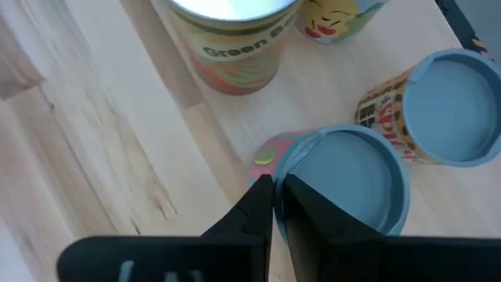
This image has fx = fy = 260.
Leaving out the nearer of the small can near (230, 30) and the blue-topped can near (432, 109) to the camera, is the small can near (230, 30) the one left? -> no
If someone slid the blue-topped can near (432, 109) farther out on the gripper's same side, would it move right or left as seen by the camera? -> right
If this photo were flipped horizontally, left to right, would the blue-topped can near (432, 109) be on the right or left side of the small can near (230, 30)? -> left
